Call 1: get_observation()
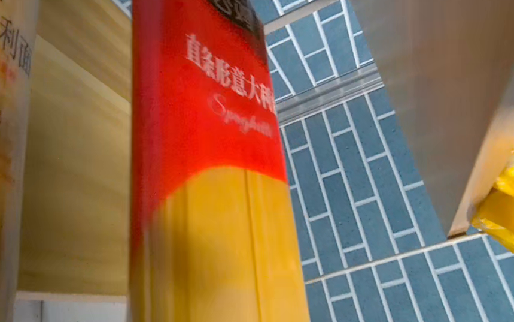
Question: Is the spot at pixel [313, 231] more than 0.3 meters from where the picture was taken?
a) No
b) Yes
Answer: b) Yes

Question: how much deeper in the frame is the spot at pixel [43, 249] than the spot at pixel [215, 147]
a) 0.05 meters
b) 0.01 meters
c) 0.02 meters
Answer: a) 0.05 meters

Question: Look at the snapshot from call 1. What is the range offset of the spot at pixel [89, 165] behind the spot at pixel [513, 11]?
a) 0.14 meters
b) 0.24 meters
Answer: a) 0.14 meters

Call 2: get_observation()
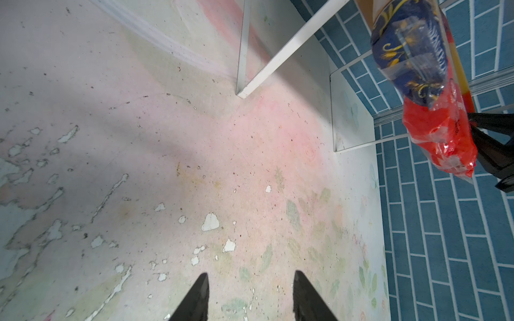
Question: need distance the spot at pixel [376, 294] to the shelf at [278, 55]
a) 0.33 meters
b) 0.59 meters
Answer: b) 0.59 meters

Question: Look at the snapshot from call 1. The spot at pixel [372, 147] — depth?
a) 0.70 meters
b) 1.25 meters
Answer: a) 0.70 meters

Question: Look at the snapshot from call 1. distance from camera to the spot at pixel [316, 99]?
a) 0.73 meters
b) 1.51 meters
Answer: a) 0.73 meters

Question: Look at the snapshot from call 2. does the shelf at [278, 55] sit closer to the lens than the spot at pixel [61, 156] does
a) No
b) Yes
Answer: a) No

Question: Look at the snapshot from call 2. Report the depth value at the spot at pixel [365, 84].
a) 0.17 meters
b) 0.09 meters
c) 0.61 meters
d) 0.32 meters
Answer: c) 0.61 meters

